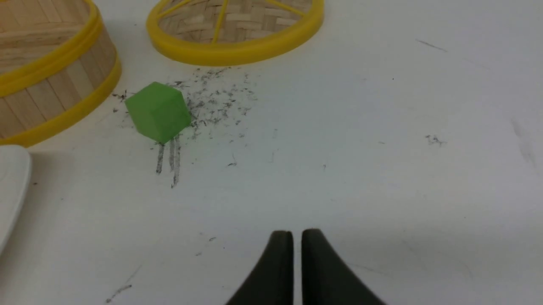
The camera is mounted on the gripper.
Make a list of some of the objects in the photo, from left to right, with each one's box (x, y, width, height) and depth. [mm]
1. round bamboo steamer: [0, 0, 121, 147], 329 mm
2. white plate: [0, 145, 31, 107], 295 mm
3. green cube: [125, 82, 66, 62], 309 mm
4. woven bamboo steamer lid: [147, 0, 177, 66], 417 mm

